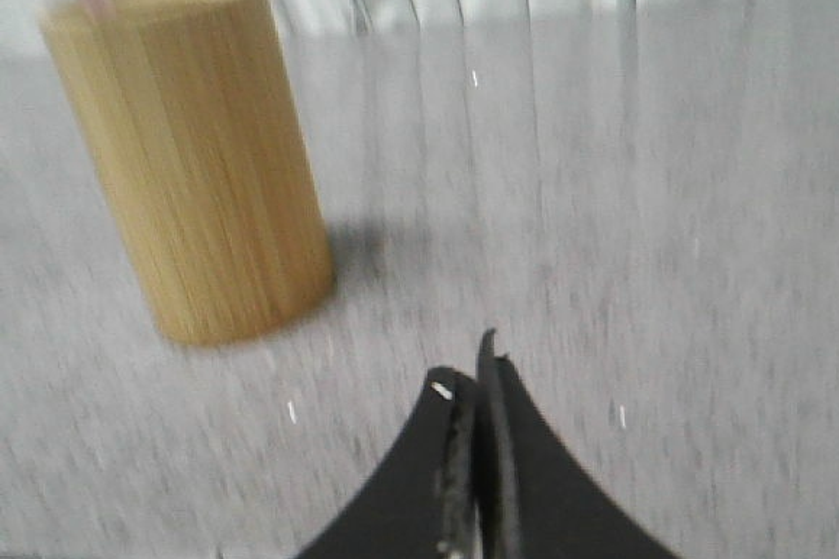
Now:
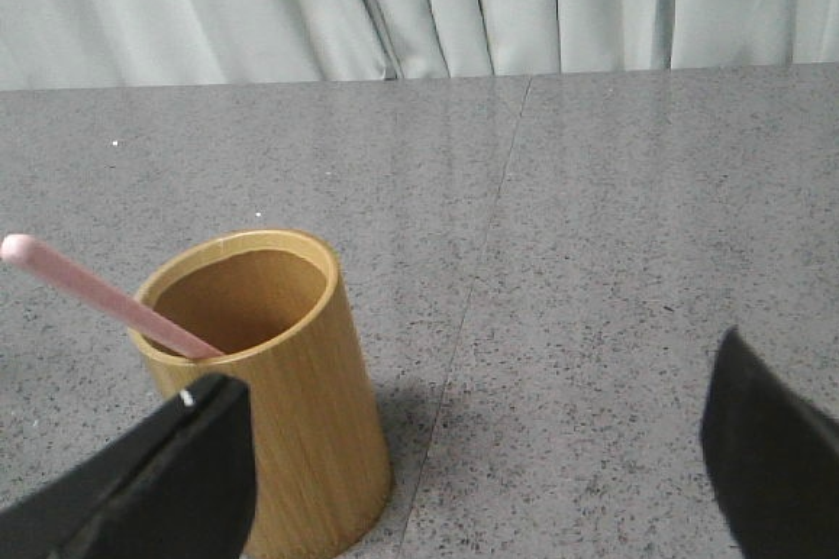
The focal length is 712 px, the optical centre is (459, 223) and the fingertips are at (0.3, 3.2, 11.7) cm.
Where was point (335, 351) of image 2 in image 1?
[260, 59]
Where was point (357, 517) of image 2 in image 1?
[291, 290]
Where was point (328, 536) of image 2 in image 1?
[257, 304]
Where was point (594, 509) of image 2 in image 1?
[547, 282]
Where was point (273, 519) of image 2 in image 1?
[193, 263]
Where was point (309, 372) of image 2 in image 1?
[228, 64]
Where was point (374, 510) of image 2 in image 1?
[312, 293]
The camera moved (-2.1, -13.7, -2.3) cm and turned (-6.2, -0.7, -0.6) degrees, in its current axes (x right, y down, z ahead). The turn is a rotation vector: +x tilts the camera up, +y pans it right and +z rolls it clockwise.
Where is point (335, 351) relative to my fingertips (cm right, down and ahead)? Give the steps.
Match in image 1: (260, 59)
Lens distortion: small
Without the rotation = (260, 59) rotated by (6.2, 0.7, 0.6) degrees = (265, -26)
Shift in y = -26 - 351 = -377 px
Pixels from centre = -26 - 223 = -249 px
Depth = (focal length × move down - pixels from centre × move ahead) / shift = (712 × (-13.7) - (-249) × (-2.3)) / (-377) = (-9754.4 - 572.7) / (-377) = -10327.1 / (-377) = 27.4 cm
Right of the camera = (x - centre x) × depth / focal length = (335 - 459) × 27.4 / 712 = -4.8 cm
Down from the camera = (y - centre y) × depth / focal length = (351 - 223) × 27.4 / 712 = 4.9 cm
From the fingertips = (right, down, depth) - fingertips = (-4.8, 4.9, 27.4) - (0.3, 3.2, 11.7) = (-5.1, 1.7, 15.7) cm
Would closing now pinch that exact spot? no
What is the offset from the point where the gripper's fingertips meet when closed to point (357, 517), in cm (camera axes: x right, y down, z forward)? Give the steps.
Match in image 1: (291, 290)
Lens distortion: small
Without the rotation = (291, 290) rotated by (6.2, 0.7, 0.6) degrees = (301, 211)
Shift in y = 211 - 517 = -306 px
Pixels from centre = 211 - 223 = -12 px
Depth = (focal length × move down - pixels from centre × move ahead) / shift = (712 × (-13.7) - (-12) × (-2.3)) / (-306) = (-9754.4 - 27.6) / (-306) = -9782 / (-306) = 32.0 cm
Right of the camera = (x - centre x) × depth / focal length = (357 - 459) × 32.0 / 712 = -4.6 cm
Down from the camera = (y - centre y) × depth / focal length = (517 - 223) × 32.0 / 712 = 13.2 cm
From the fingertips = (right, down, depth) - fingertips = (-4.6, 13.2, 32.0) - (0.3, 3.2, 11.7) = (-4.9, 10.0, 20.3) cm
Would closing now pinch that exact spot? no
